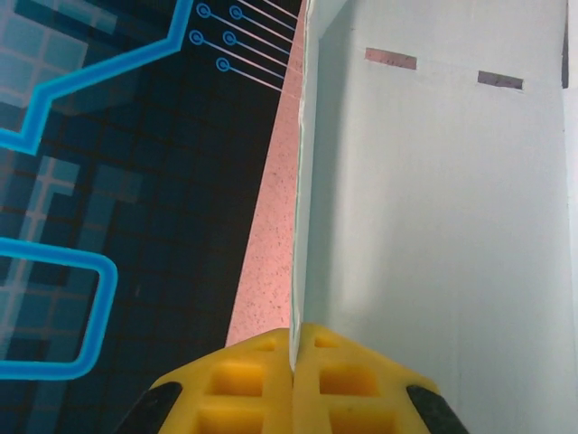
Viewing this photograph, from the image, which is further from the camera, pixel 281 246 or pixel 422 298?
pixel 281 246

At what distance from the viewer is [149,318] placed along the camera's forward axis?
1.313 feet

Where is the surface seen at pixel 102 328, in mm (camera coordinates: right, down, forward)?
(-202, 122, 378)

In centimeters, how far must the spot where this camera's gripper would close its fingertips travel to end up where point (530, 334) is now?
7.8

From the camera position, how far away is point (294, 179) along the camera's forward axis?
1.265 feet

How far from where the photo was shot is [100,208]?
379mm

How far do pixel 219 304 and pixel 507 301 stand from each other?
37.0cm

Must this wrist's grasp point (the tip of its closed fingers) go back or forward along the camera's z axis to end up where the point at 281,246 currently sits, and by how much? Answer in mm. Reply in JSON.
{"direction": "forward", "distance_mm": 283}

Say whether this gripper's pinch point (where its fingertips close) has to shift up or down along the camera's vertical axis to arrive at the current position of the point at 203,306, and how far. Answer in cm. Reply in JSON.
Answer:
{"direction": "down", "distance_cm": 7.6}

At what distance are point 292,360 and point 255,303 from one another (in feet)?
1.100

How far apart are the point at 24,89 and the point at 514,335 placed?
0.445m

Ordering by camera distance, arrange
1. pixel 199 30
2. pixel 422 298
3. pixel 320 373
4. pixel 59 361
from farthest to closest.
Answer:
1. pixel 199 30
2. pixel 59 361
3. pixel 422 298
4. pixel 320 373

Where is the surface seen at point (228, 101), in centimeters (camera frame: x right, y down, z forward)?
(-7.6, -14.6, 44.7)

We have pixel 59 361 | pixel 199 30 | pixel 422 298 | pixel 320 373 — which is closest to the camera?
pixel 320 373

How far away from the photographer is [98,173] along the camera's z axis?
0.379 m

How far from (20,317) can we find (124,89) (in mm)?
261

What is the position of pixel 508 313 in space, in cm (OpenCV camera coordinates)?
(7.1, 3.1, 11.2)

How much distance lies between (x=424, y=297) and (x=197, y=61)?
1.364ft

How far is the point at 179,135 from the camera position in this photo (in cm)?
41.8

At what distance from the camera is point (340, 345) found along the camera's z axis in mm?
78

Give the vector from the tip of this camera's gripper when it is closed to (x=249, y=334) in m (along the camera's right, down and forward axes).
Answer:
(-0.045, 0.096, 0.297)

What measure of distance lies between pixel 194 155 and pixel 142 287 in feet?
0.543

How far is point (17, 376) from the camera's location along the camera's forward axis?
344 millimetres

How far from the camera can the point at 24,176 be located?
0.349 m

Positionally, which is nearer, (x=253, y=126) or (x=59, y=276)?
(x=59, y=276)

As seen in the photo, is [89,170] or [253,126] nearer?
[89,170]

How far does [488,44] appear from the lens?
0.405 ft
